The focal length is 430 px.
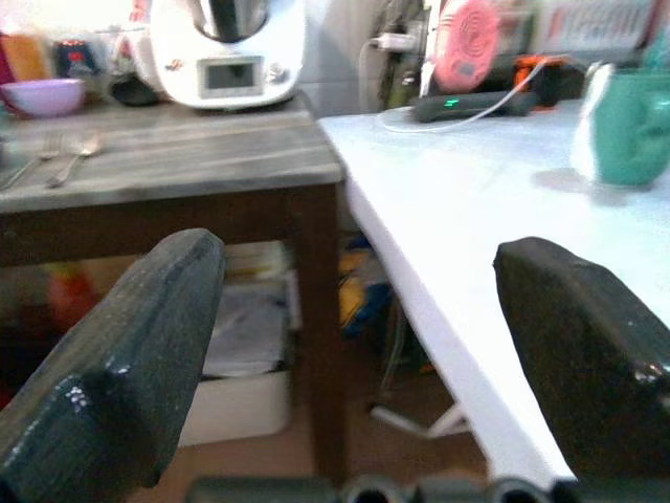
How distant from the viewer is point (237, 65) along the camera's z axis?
80.8 cm

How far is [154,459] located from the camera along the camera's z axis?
0.068m

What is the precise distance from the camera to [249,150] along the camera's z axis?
56.9 centimetres

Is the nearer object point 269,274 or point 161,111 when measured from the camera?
point 161,111

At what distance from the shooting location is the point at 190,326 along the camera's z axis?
3.08 inches

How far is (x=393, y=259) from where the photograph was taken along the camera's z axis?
33.7cm

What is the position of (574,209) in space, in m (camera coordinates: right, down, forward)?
(0.199, -0.032, 0.354)

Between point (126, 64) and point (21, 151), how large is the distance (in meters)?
0.453

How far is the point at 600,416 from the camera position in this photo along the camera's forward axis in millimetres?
67

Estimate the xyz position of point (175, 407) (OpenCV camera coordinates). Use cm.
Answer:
(-2.8, 2.8, 7.3)

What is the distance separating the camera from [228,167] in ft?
1.652

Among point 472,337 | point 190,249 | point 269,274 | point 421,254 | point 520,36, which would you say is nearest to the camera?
point 190,249

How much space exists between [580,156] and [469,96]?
0.315 meters

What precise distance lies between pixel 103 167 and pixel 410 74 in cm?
57.2

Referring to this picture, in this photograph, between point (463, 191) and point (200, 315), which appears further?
point (463, 191)

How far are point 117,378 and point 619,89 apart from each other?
1.426 ft

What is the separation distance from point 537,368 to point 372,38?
100.7cm

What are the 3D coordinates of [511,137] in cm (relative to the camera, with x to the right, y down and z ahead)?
(24.2, -15.1, 58.6)

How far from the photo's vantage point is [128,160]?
1.801 feet

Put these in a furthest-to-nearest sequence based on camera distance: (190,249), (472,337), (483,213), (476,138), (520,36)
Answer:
(520,36)
(476,138)
(483,213)
(472,337)
(190,249)

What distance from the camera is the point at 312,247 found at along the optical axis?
21.78 inches

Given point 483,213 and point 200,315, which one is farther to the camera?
point 483,213

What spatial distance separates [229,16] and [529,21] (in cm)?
55.9
